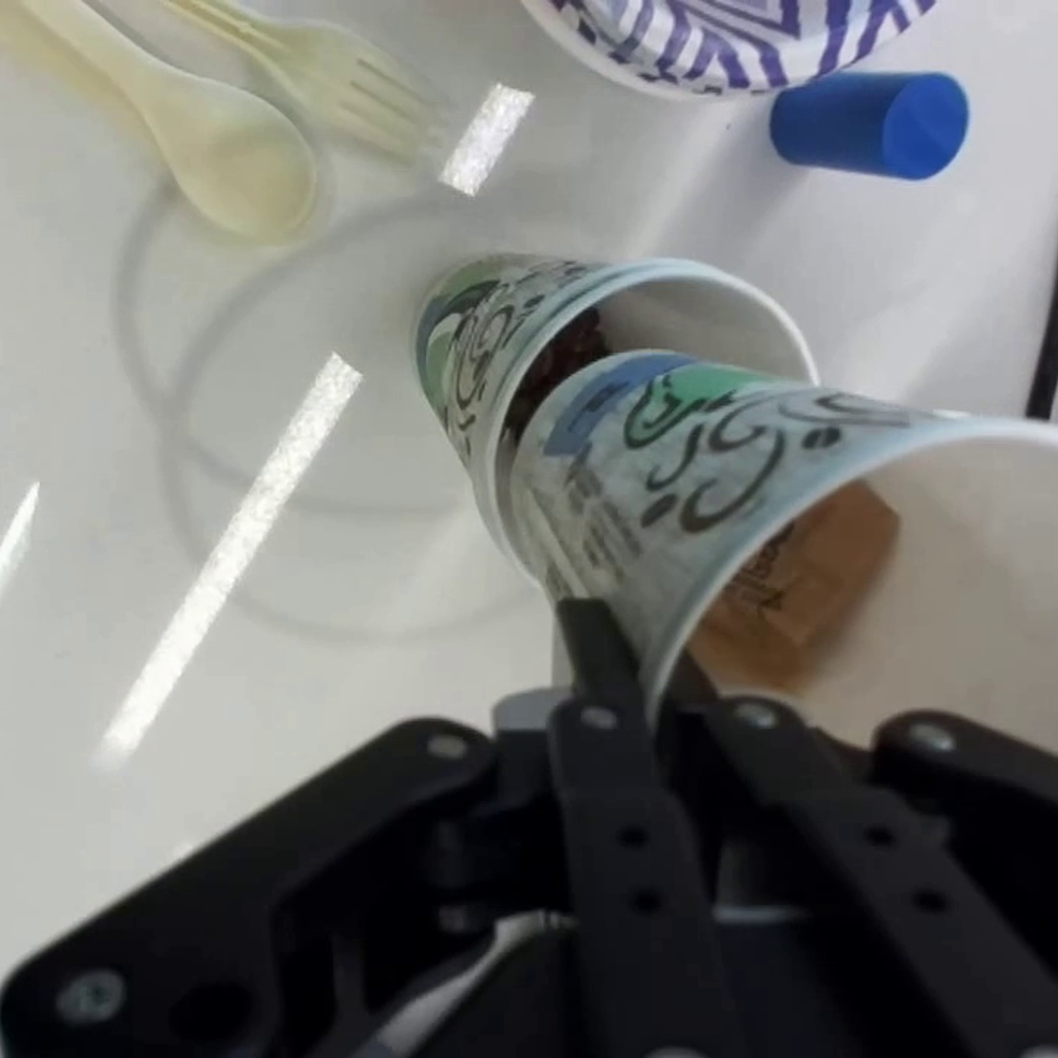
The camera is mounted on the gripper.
How long is the blue cylinder at x=873, y=124, measured along its longest visible side? A rough figure will do.
Answer:
6 cm
How far off is the blue cylinder at x=873, y=124 from whoever took this picture? A rough figure will do.
Answer:
31 cm
Any idea how wide the blue cylinder at x=873, y=124 is? A rough figure will do.
Answer:
3 cm
